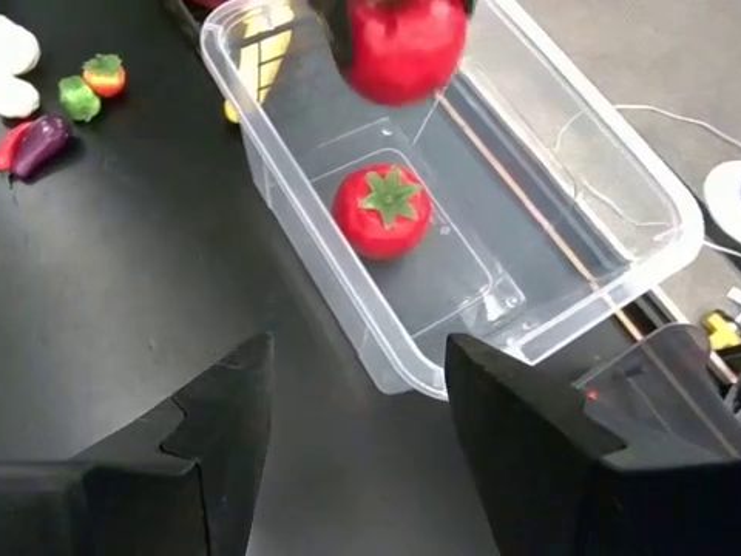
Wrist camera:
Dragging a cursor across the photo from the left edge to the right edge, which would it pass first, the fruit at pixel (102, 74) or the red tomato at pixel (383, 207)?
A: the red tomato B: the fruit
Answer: B: the fruit
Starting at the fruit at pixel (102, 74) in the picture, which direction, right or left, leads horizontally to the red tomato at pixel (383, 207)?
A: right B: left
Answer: A: right
